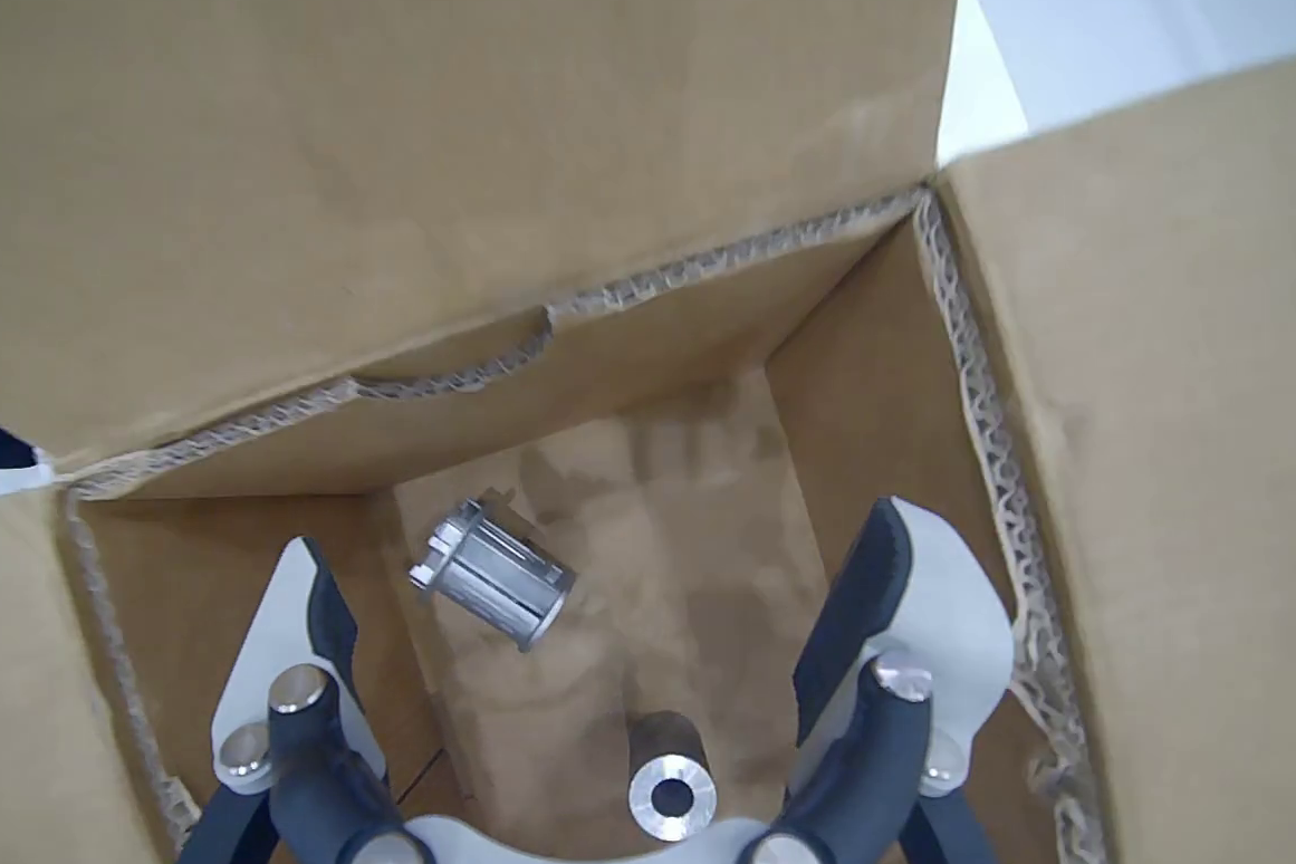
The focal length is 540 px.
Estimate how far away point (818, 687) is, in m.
0.088
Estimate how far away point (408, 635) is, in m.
0.284
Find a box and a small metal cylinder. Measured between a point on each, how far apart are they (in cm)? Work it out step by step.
Box: at (366, 88), depth: about 8.4 cm
Small metal cylinder: at (669, 779), depth: about 23.3 cm
Offset in the image plane: about 20.2 cm
Depth offset = 23.3 - 8.4 = 14.9 cm
Straight-line distance = sqrt(offset in the image plane^2 + depth offset^2) = sqrt(20.2^2 + 14.9^2) = 25.1 cm
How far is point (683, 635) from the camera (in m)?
0.276
